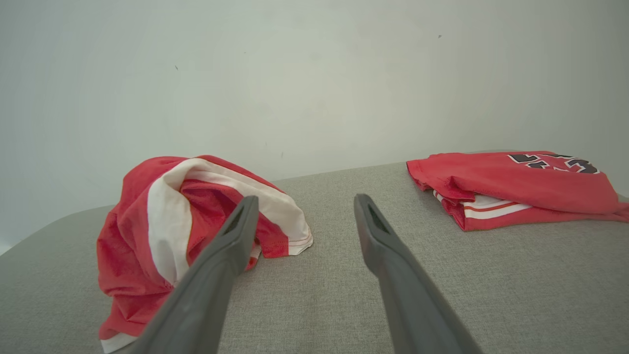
The actual distance between the point at (154,273) and the point at (502,260) is close to 0.307 meters.
The camera's distance to the point at (414,100) comes out to 0.535 meters.
The point at (115,73) lies at a distance from the point at (148,82) of about 0.082 meters.
Depth-wise, the point at (407,225) exceeds the point at (457,293) by 0.078 meters.
The distance from the camera to the point at (115,73) is 0.545 meters.
Measured from the camera, the point at (154,273) is 0.190 meters away.
From the camera's viewpoint, the closer of the point at (148,82) and the point at (502,260) is the point at (502,260).
